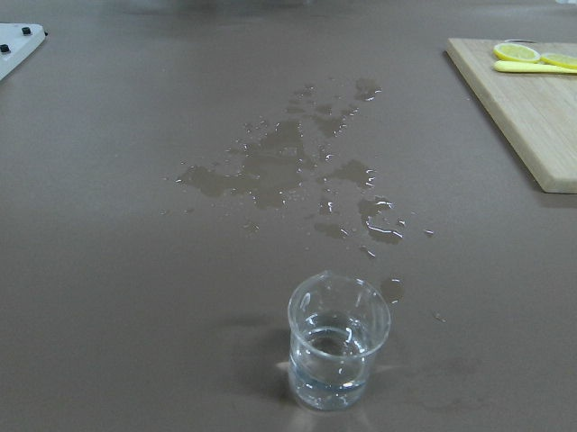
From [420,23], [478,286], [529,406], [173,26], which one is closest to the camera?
[529,406]

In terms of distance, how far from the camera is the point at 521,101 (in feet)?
1.539

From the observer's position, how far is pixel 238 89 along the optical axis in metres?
0.501

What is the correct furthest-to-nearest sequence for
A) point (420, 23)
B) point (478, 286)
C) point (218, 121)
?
point (420, 23)
point (218, 121)
point (478, 286)

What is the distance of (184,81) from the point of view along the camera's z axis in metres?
0.509

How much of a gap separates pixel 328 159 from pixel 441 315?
18.5 centimetres

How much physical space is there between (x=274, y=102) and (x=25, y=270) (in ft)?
1.000

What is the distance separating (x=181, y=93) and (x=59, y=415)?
1.197 feet

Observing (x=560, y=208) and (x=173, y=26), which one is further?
(x=173, y=26)

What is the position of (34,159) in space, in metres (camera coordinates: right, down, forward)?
(-0.235, -0.051, 0.383)

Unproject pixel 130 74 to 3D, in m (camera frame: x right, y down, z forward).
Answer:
(-0.198, -0.175, 0.517)

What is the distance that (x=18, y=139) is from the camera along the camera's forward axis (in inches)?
15.94

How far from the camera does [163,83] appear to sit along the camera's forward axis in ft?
1.656

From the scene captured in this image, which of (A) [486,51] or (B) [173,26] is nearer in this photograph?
(A) [486,51]

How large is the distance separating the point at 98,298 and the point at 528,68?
54.4cm

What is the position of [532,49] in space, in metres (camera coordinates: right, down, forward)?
(0.326, -0.222, 0.558)

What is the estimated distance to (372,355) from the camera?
19.8cm

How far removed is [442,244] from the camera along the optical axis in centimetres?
32.7

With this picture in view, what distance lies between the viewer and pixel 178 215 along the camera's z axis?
1.109 feet

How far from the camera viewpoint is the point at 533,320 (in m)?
0.279

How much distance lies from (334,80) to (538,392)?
1.333 feet

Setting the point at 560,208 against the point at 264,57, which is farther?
the point at 264,57

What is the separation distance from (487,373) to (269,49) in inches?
19.71
